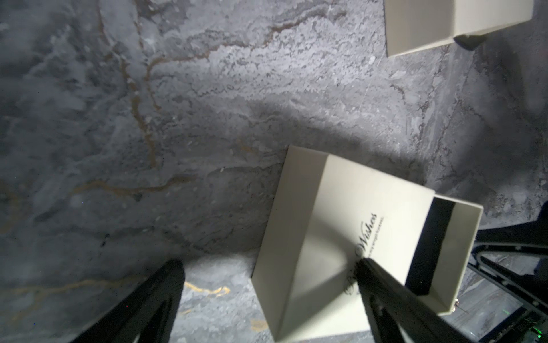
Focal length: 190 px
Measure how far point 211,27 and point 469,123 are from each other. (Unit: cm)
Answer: About 20.2 centimetres.
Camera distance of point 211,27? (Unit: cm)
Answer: About 7.8 centimetres.
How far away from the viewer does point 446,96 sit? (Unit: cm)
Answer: About 13.8 centimetres.
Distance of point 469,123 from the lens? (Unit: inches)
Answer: About 6.1 inches.
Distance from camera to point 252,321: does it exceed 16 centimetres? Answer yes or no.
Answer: No.
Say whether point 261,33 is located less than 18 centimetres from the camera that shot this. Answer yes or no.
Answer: Yes.
